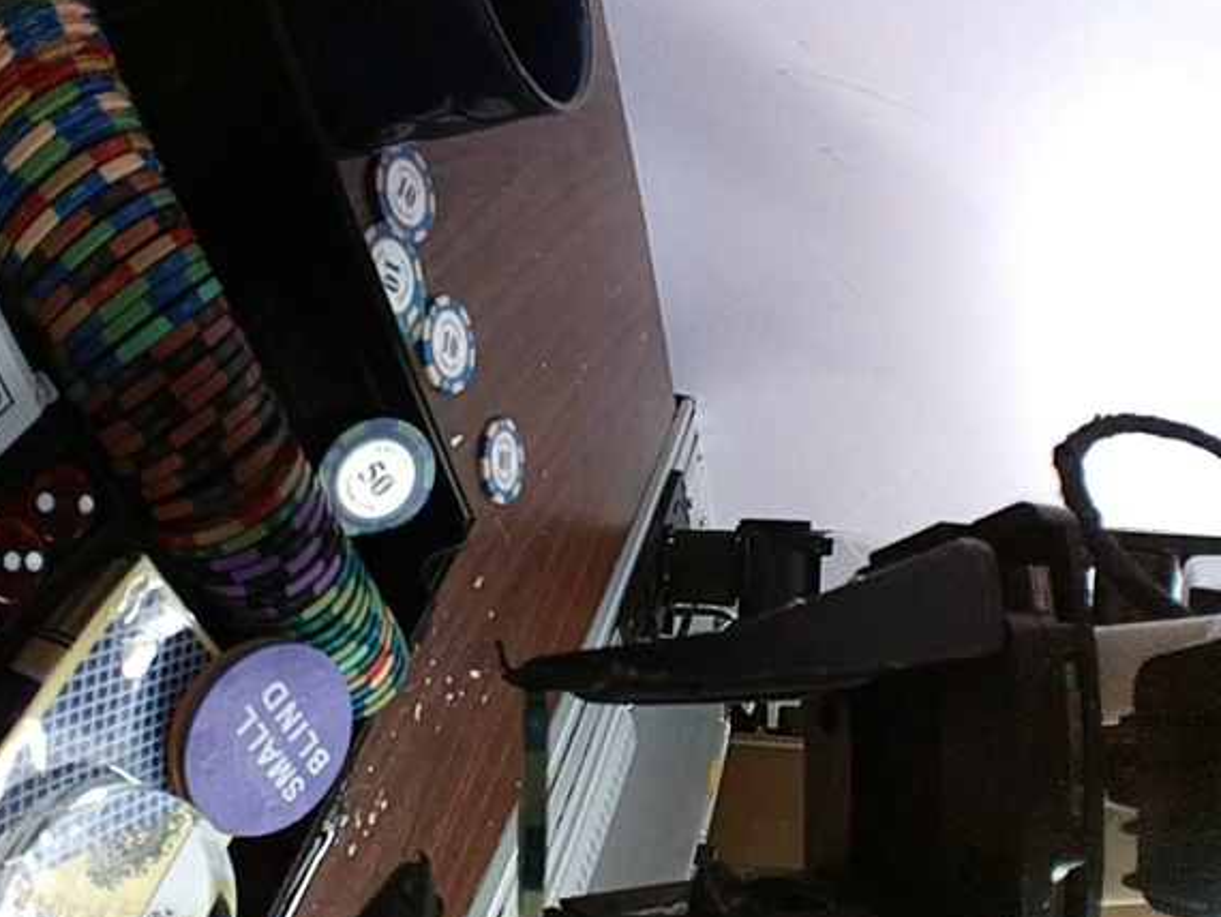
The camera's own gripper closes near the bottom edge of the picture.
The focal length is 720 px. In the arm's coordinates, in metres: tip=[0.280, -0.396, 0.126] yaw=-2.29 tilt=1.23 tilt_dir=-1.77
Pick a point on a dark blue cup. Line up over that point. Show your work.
Dark blue cup: pixel (399, 63)
Going straight down, the gripper lands at: (176, 794)
Gap right in the image ≈ 0.027 m
Gap up in the image ≈ 0.169 m
Image right, in the arm's axes = (cos(yaw), sin(yaw)) = (cos(-2.29), sin(-2.29)) = (-0.659, -0.752)
Image up, in the arm's axes = (-sin(yaw), cos(yaw)) = (0.752, -0.659)
Move = gap right × image right + gap up × image up = 0.027 × (-0.659, -0.752) + 0.169 × (0.752, -0.659) = (0.109, -0.132) m
Goal = tip + move = (0.280, -0.396) + (0.109, -0.132) = (0.389, -0.528) m
Length of the move = √(0.109² + (-0.132)²) = 0.171 m
Lined up already (within 0.02 m)? 0.171 ≥ 0.02, so no
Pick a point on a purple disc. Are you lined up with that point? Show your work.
Purple disc: pixel (266, 744)
Going straight down, the gripper lands at: (176, 794)
Gap right in the image ≈ 0.022 m
Gap up in the image ≈ 0.008 m
Image right, in the arm's axes = (cos(yaw), sin(yaw)) = (cos(-2.29), sin(-2.29)) = (-0.659, -0.752)
Image up, in the arm's axes = (-sin(yaw), cos(yaw)) = (0.752, -0.659)
Move = gap right × image right + gap up × image up = 0.022 × (-0.659, -0.752) + 0.008 × (0.752, -0.659) = (-0.008, -0.022) m
Goal = tip + move = (0.280, -0.396) + (-0.008, -0.022) = (0.272, -0.418) m
Length of the move = √((-0.008)² + (-0.022)²) = 0.023 m
Lined up (within 0.02 m)? 0.023 ≥ 0.02, so no
